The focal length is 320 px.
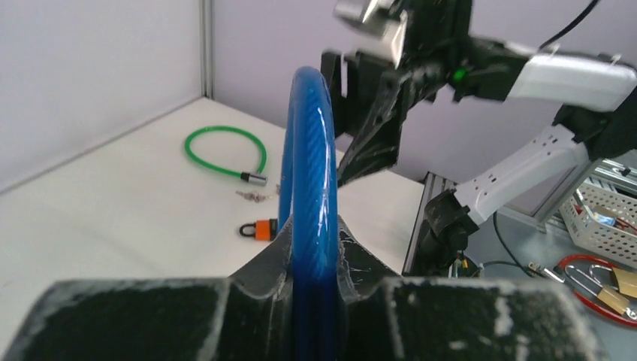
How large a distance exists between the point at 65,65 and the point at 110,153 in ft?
0.627

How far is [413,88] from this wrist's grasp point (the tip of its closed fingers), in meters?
0.223

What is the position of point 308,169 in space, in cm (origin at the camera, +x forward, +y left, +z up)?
(8.9, 0.3, 0.3)

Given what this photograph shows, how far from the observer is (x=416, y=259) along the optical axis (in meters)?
0.630

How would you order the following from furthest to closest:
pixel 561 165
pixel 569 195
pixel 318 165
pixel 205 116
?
pixel 205 116 → pixel 569 195 → pixel 561 165 → pixel 318 165

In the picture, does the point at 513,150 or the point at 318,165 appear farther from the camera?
the point at 513,150

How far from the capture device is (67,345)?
1.22 inches

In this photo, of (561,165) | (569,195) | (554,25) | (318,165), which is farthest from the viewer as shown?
(569,195)

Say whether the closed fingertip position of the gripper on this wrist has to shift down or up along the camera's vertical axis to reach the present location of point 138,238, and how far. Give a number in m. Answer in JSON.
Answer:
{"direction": "down", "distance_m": 0.080}

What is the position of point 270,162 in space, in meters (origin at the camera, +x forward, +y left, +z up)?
(0.801, 0.124, 0.047)

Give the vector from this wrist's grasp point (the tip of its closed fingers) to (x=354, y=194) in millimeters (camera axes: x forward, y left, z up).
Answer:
(622, -83, -12)

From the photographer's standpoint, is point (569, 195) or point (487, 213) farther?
point (569, 195)

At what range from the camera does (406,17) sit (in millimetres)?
289

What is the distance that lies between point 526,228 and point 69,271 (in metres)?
0.946

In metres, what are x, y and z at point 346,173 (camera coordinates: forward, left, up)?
(0.312, -0.026, 0.008)

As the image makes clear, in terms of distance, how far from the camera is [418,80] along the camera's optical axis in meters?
0.330

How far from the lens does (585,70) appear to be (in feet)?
1.261

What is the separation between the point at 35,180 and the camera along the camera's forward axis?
2.008ft

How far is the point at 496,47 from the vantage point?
1.166ft

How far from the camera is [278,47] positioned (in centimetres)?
87.6

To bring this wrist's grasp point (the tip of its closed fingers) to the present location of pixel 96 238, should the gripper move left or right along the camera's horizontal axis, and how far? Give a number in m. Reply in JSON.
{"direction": "left", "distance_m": 0.377}

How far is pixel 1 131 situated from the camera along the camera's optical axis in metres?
0.558

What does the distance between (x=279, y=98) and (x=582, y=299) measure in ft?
2.836

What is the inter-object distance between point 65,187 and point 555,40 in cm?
97.2

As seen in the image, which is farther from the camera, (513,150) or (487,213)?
(513,150)

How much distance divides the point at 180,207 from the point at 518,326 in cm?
67.0

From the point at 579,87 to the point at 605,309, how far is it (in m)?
0.502
